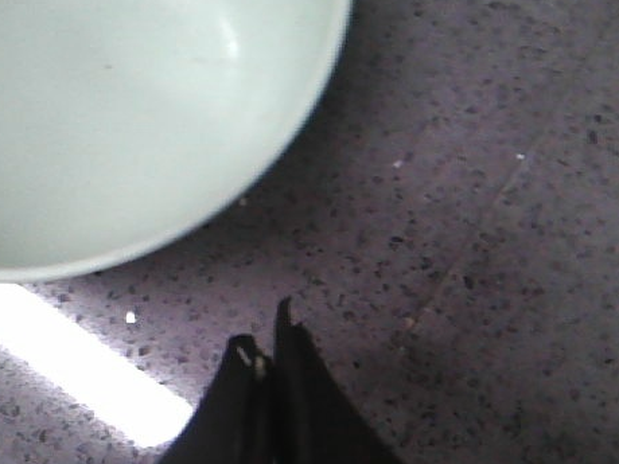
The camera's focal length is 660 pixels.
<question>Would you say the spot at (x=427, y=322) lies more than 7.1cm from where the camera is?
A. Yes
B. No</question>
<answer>A.</answer>
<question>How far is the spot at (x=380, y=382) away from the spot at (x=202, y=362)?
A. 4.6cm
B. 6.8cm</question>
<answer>A.</answer>
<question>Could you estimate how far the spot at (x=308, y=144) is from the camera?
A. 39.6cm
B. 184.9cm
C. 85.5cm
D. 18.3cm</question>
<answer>D.</answer>
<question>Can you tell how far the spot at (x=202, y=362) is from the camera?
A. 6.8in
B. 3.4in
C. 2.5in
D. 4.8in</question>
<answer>A.</answer>
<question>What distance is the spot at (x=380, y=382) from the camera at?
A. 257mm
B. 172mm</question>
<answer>B.</answer>
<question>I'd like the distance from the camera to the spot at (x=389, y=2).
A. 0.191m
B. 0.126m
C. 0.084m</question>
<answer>A.</answer>
